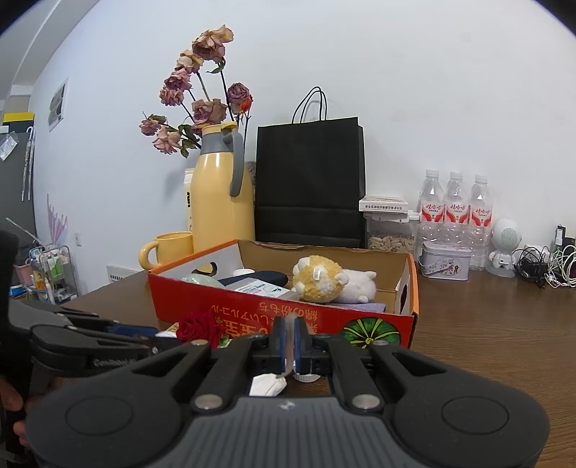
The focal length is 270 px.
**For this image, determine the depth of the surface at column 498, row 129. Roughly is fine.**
456mm

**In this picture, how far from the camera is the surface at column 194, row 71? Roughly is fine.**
532mm

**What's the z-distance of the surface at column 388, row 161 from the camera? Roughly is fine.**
600mm

